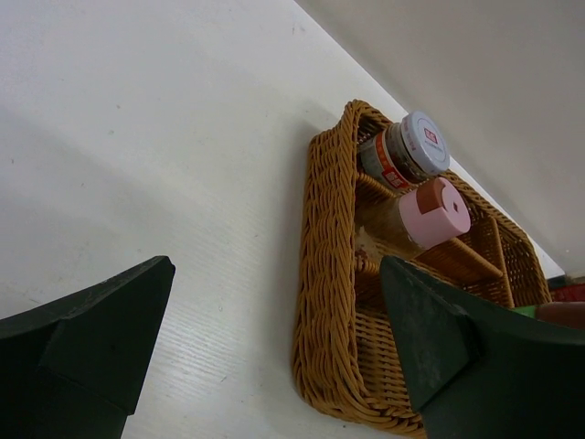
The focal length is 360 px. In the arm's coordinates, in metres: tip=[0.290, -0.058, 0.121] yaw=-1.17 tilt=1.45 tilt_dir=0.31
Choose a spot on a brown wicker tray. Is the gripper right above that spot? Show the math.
Brown wicker tray: at (345, 365)
Going straight down, the gripper lands at: (171, 320)
Error right in the image ≈ 0.089 m
Error up in the image ≈ -0.025 m
Image right, in the arm's axes = (cos(yaw), sin(yaw)) = (cos(-1.17), sin(-1.17)) = (0.390, -0.921)
Image up, in the arm's axes = (-sin(yaw), cos(yaw)) = (0.921, 0.390)
Move = error right × image right + error up × image up = 0.089 × (0.390, -0.921) + (-0.025) × (0.921, 0.390) = (0.012, -0.092) m
New position = tip + move = (0.290, -0.058) + (0.012, -0.092) = (0.302, -0.150) m
Distance to move = √(0.012² + (-0.092)²) = 0.093 m
Lined up (within 0.02 m)? 0.093 ≥ 0.02, so no
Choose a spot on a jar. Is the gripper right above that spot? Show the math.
Jar: at (413, 223)
Going straight down, the gripper lands at: (171, 320)
Error right in the image ≈ 0.137 m
Error up in the image ≈ 0.075 m
Image right, in the arm's axes = (cos(yaw), sin(yaw)) = (cos(-1.17), sin(-1.17)) = (0.390, -0.921)
Image up, in the arm's axes = (-sin(yaw), cos(yaw)) = (0.921, 0.390)
Move = error right × image right + error up × image up = 0.137 × (0.390, -0.921) + 0.075 × (0.921, 0.390) = (0.123, -0.097) m
New position = tip + move = (0.290, -0.058) + (0.123, -0.097) = (0.413, -0.155) m
Distance to move = √(0.123² + (-0.097)²) = 0.157 m
Lined up (within 0.02 m)? 0.157 ≥ 0.02, so no
